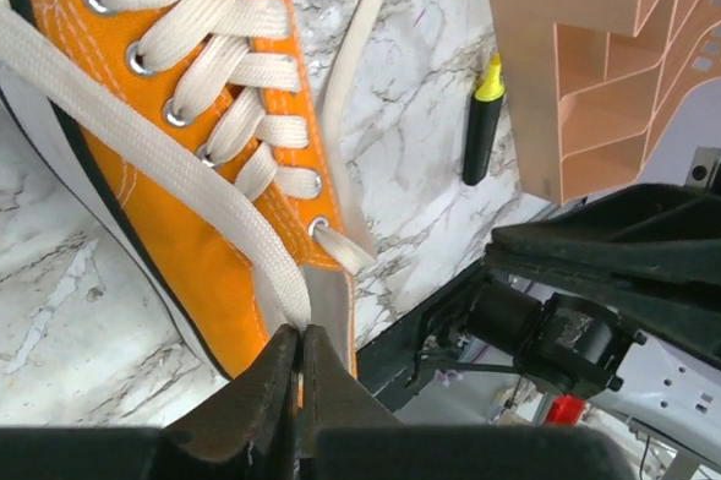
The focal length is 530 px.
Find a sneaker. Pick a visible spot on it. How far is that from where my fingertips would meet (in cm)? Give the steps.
Where the fingertips would meet: pixel (302, 335), depth ~ 14.9 cm
Sneaker: pixel (141, 63), depth ~ 13.5 cm
Ahead = object depth - fingertip depth = 13.5 - 14.9 = -1.4 cm
Right of the fingertips ~ -4.1 cm
Down from the fingertips ~ -7.1 cm
Distance = sqrt(ahead**2 + right**2 + down**2) = sqrt((-1.4)**2 + (-4.1)**2 + (-7.1)**2) = 8.3 cm
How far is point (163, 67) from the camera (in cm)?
13.5
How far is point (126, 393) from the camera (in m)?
0.24
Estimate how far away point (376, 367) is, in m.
0.44
